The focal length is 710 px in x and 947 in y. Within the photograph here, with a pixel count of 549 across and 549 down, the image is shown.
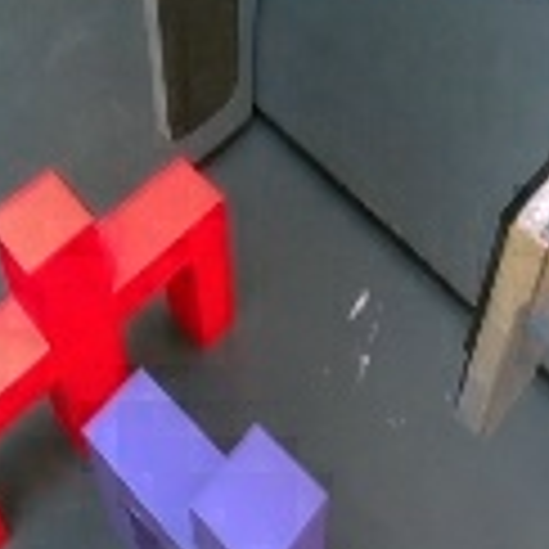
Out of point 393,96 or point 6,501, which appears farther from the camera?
point 393,96

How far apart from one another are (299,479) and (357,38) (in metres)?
0.251

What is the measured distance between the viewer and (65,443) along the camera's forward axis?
33.4cm

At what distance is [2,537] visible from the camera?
0.997 ft

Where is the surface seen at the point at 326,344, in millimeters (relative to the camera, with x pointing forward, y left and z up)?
(362, -27, -27)

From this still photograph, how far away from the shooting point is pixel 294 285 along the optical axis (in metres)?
0.383

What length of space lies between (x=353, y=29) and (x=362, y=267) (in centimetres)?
10.5

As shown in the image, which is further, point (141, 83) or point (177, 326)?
point (141, 83)

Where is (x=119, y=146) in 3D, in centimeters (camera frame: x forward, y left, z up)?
(40.0, 8.6, 5.3)

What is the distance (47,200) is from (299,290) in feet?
0.490

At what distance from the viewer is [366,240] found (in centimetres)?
39.9

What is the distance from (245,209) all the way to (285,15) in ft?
0.313

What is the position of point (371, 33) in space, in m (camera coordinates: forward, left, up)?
(0.406, -0.054, 0.100)

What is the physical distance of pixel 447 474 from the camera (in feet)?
1.057

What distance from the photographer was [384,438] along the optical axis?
33.3cm

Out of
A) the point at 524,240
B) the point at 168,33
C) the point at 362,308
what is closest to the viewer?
the point at 524,240

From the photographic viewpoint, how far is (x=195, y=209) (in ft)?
1.042

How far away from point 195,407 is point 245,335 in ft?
0.135

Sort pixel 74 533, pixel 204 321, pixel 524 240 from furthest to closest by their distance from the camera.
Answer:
pixel 204 321, pixel 74 533, pixel 524 240

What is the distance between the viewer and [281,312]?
1.227 ft

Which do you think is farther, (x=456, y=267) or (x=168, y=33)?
(x=456, y=267)

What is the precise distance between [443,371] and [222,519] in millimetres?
181

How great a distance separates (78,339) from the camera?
0.289 m
